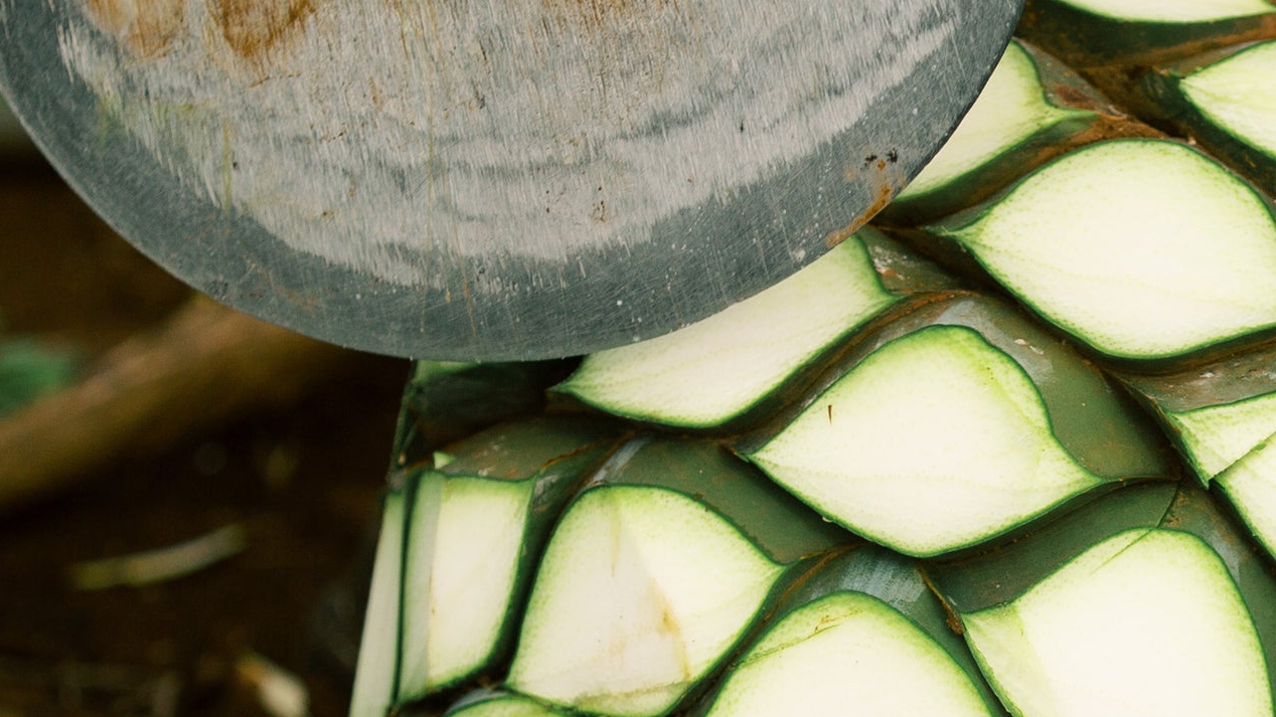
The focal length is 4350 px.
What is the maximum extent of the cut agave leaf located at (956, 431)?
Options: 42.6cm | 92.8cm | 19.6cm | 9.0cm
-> 9.0cm
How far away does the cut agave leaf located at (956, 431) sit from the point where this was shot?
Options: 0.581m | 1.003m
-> 1.003m
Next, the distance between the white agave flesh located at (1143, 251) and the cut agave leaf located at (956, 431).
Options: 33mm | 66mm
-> 66mm
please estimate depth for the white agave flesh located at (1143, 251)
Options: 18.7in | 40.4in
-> 40.4in
